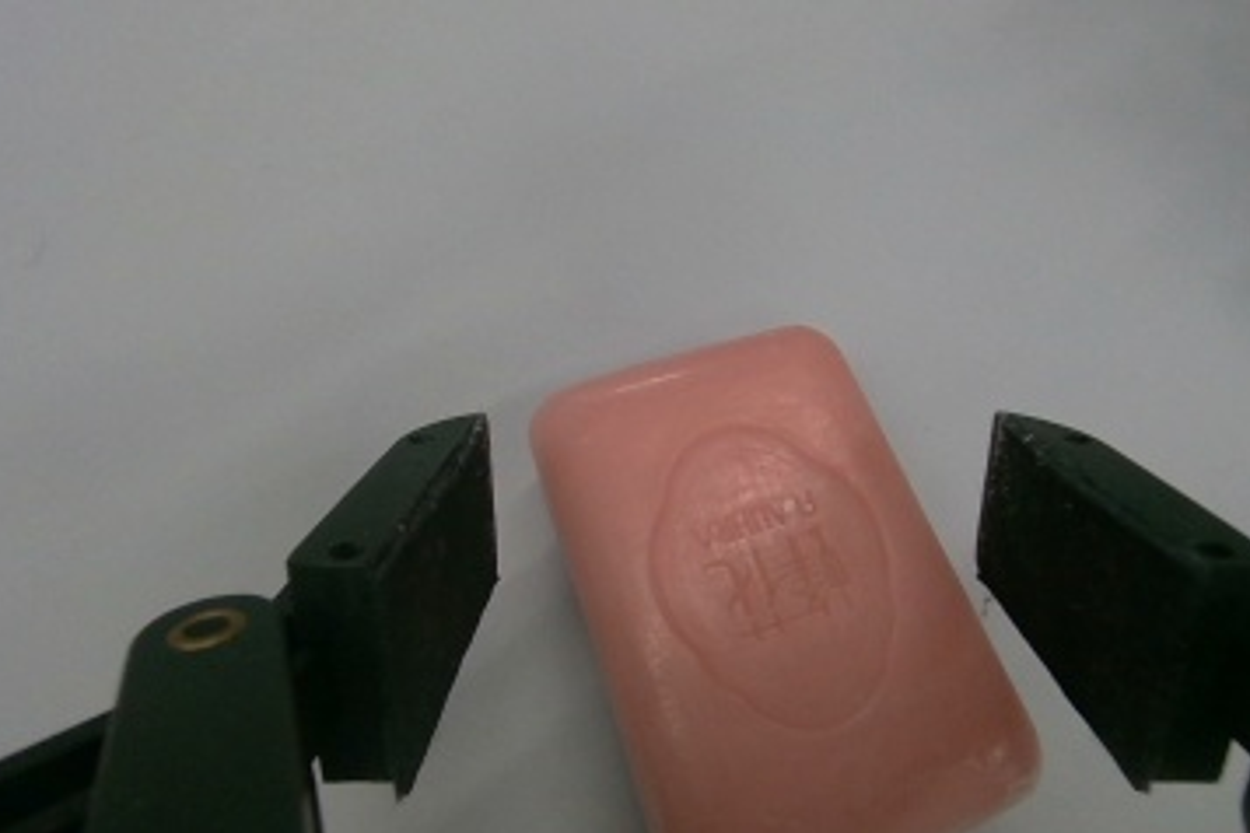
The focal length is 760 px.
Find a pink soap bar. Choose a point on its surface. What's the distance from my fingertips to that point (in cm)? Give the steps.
Where the fingertips would meet: at (723, 470), depth ≈ 11.4 cm
Pink soap bar: at (821, 712), depth ≈ 9.7 cm
Forward = object depth - fingertip depth = 9.7 - 11.4 = -1.7 cm
Right of the fingertips ≈ 1.1 cm
Down from the fingertips ≈ 3.0 cm
Straight-line distance = sqrt(forward^2 + right^2 + down^2) = sqrt((-1.7)^2 + 1.1^2 + 3.0^2) = 3.6 cm
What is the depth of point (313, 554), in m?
0.068
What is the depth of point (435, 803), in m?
0.115
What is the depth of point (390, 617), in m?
0.068
